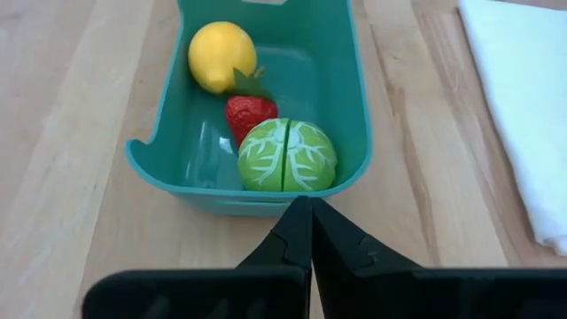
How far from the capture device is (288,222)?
0.083 m

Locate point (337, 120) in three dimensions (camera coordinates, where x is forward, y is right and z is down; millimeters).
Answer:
(167, 30, -25)

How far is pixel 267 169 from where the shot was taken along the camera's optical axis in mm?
135

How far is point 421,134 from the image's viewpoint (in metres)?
0.201

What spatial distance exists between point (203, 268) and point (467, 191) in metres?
0.168

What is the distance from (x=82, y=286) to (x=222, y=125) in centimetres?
11.3

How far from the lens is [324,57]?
0.200 metres

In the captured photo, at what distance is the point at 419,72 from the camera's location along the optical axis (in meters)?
0.229

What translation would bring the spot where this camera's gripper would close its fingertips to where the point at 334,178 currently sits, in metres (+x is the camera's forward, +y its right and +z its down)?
(0.036, 0.015, -0.011)

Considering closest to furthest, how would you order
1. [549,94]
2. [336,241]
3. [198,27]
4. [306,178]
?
1. [336,241]
2. [306,178]
3. [198,27]
4. [549,94]

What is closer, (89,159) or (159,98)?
(89,159)

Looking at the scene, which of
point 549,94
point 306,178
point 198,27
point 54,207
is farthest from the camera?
point 549,94

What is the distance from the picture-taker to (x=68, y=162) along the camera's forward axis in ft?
0.548

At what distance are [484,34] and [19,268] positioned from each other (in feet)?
1.192

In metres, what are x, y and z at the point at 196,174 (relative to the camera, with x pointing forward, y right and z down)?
(0.169, -0.053, 0.007)

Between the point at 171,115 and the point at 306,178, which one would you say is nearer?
the point at 306,178

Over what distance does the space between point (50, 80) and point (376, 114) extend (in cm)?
22.6

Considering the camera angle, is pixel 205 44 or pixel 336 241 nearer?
pixel 336 241

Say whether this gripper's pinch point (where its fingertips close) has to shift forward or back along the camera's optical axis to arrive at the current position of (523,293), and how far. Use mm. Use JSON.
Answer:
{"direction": "back", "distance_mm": 73}

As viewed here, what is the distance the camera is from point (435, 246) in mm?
165

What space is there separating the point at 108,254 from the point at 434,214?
18.5 centimetres

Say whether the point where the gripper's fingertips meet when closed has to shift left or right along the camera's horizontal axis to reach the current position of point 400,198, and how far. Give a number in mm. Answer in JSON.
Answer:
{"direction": "right", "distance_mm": 61}

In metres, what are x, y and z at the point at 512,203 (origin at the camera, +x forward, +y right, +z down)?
(0.182, 0.146, 0.026)

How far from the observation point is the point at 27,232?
0.148 meters

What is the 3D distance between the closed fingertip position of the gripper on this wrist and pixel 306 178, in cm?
2.7

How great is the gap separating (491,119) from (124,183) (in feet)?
0.840

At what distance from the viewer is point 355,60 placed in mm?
153
